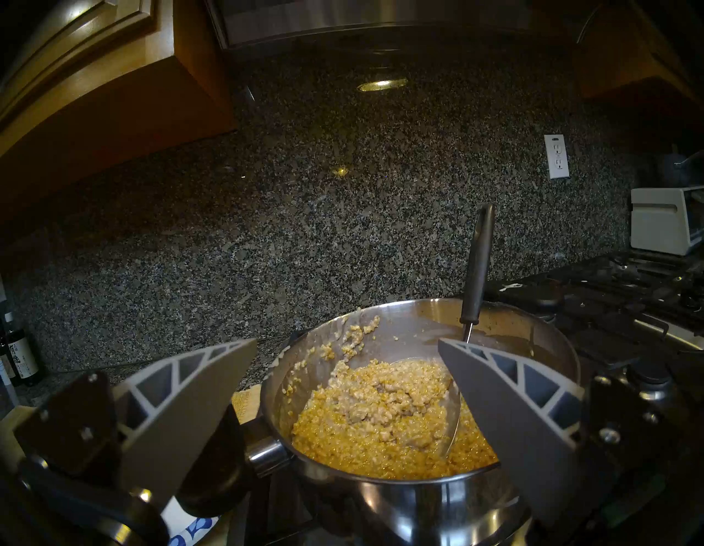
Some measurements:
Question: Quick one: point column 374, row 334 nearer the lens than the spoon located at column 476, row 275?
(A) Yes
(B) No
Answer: B

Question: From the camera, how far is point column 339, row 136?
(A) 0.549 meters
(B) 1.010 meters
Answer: A

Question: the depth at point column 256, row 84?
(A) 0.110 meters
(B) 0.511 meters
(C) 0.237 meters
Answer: B

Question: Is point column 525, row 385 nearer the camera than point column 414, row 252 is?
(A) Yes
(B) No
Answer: A

